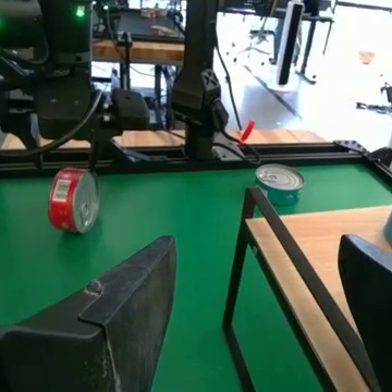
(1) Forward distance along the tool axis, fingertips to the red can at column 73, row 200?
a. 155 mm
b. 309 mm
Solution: b
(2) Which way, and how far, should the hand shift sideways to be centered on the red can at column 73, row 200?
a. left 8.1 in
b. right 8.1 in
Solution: a
